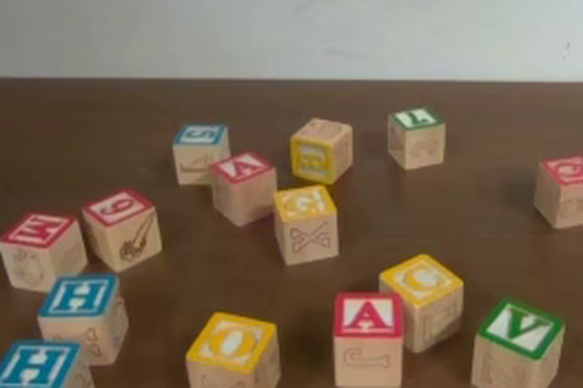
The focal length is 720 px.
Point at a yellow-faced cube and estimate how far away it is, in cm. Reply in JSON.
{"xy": [236, 360], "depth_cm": 29.5}
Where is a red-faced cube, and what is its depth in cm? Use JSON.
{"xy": [43, 244], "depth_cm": 36.8}
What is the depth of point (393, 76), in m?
0.623
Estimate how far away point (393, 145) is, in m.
0.500
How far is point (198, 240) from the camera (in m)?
0.422
